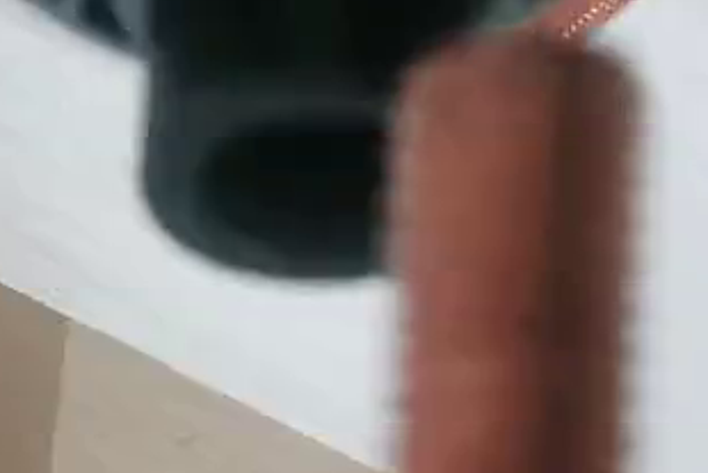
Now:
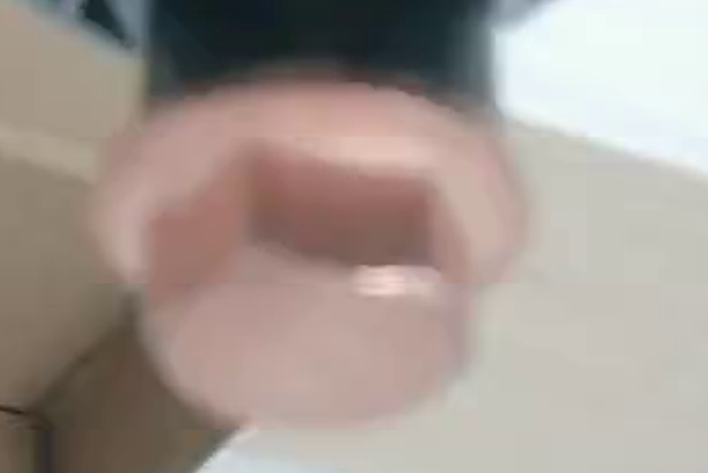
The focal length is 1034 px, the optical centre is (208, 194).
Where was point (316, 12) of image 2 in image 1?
moved
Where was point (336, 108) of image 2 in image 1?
moved
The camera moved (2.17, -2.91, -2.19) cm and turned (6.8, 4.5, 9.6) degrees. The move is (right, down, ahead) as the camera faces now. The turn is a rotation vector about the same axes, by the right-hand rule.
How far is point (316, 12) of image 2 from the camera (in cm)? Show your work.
Match in image 1: it moved, so can't triangulate
Depth ≈ 10.6 cm
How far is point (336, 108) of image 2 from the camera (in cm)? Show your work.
Match in image 1: it moved, so can't triangulate
Depth ≈ 10.2 cm
